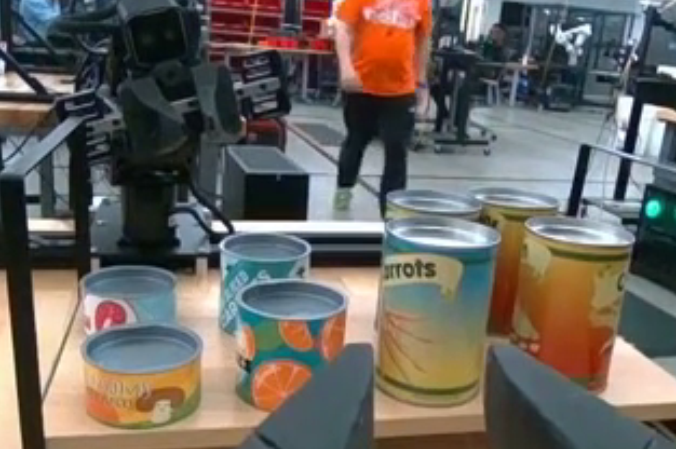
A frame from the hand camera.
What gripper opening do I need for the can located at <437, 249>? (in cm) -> Probably around 6.4 centimetres.
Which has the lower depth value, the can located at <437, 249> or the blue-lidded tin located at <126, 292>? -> The can is nearer.
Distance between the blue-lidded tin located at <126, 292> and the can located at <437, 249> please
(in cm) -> ~22.4 centimetres
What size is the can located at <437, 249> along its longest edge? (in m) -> 0.111 metres.
